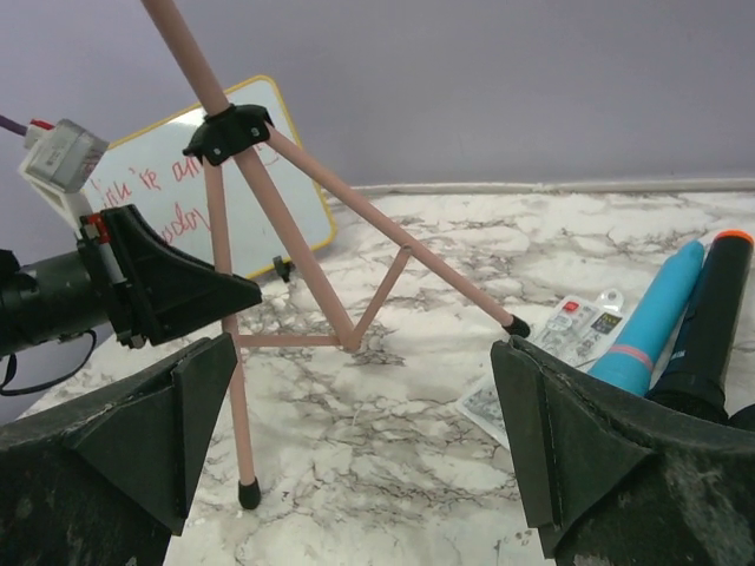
How deep is the black microphone at pixel (690, 383) relative to the fingertips, in the gripper's pointing direction (inches)? Round it.
3
how far forward must the claw go to be level with the blue microphone at pixel (625, 366)
Measure in inches. Round it.
4
Is the gripper currently to the right of the black microphone at pixel (690, 383), so that it must move left? Write 1 for yes and 0 for no.
0
Is the tripod leg at pixel (250, 494) still farther away than 4 in along the line the tool tip is pointing? Write 1 for yes and 0 for no.
0
Lateral shift needed to align the end effector with the tripod leg at pixel (250, 494) (inches)? Round it. Use signs: + is left.
4
